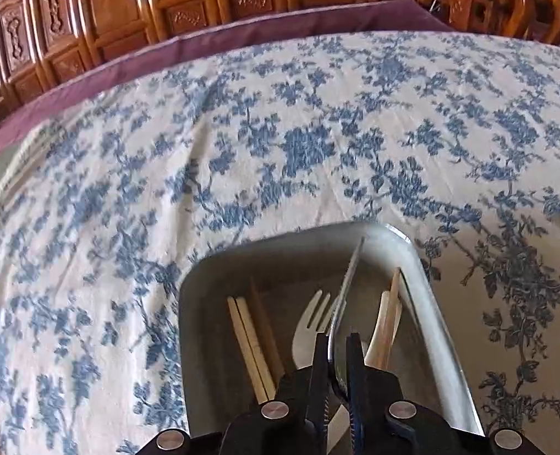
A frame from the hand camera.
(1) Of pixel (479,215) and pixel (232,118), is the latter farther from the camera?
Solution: Yes
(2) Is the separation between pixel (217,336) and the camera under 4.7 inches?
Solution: No
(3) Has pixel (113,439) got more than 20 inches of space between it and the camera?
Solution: No
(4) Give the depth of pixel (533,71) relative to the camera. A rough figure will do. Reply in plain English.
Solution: Close to 15 inches.
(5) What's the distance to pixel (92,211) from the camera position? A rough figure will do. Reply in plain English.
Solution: Roughly 12 inches.
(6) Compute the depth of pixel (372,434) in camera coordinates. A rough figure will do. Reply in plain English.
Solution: Roughly 3 inches from the viewpoint.
